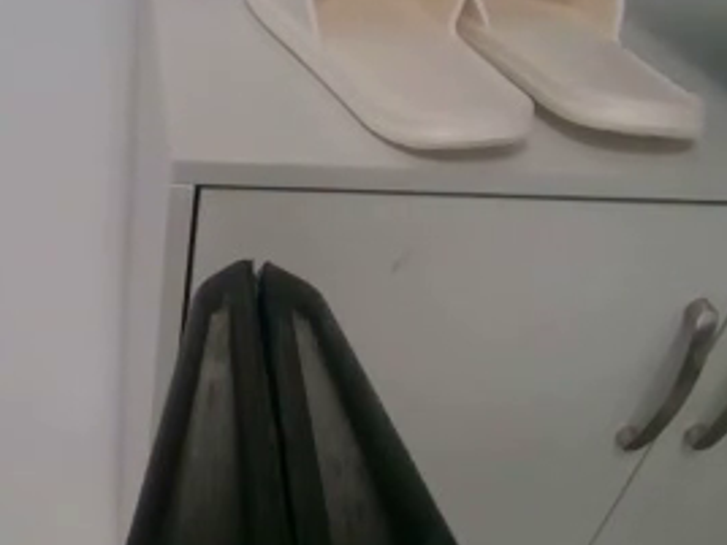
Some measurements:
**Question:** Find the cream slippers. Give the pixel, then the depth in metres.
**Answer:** [473, 20], 0.449 m

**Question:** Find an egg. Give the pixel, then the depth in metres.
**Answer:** Can't see any egg

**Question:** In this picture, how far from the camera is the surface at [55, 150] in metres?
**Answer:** 0.616 m

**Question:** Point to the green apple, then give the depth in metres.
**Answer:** Not in the image

